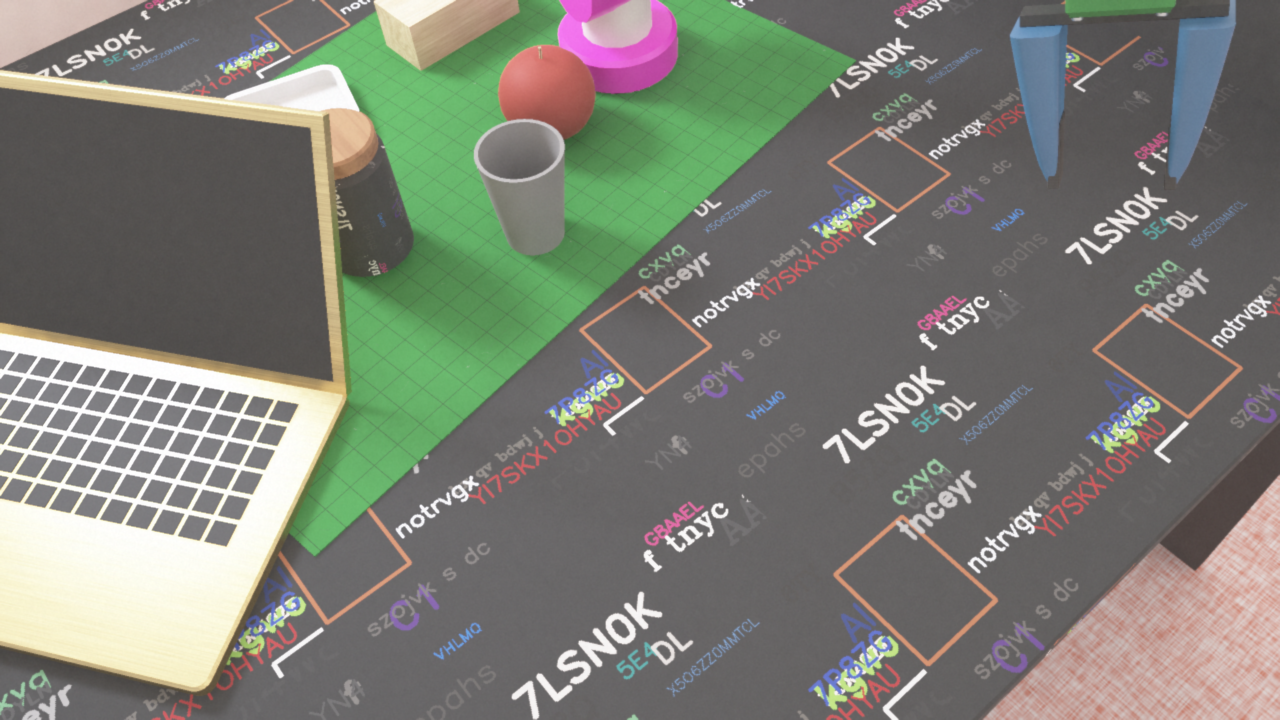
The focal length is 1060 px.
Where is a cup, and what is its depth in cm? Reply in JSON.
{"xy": [530, 198], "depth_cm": 76.2}
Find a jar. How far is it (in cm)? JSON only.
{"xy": [366, 198], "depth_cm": 75.2}
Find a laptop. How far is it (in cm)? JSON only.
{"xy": [158, 366], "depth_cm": 76.3}
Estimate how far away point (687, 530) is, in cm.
67.8
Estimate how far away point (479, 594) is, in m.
0.660
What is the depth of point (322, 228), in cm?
68.2
